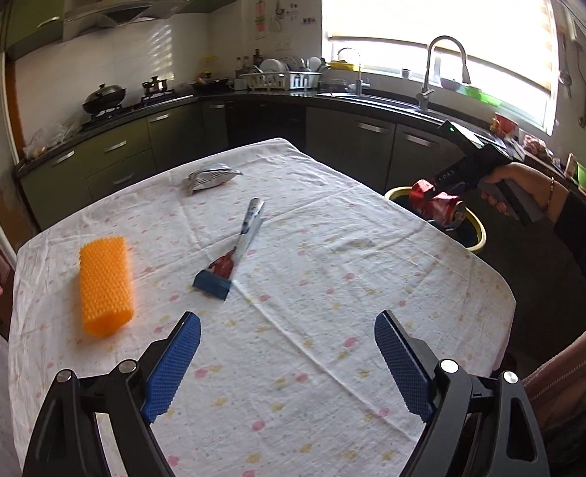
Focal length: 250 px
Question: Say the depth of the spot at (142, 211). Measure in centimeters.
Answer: 34.6 centimeters

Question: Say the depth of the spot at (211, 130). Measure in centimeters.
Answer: 145.6 centimeters

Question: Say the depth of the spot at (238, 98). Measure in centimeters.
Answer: 117.2 centimeters

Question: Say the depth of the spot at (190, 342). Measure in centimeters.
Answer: 9.6 centimeters

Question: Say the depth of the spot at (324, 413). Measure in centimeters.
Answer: 14.0 centimeters

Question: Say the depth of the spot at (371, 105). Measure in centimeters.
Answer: 78.7 centimeters

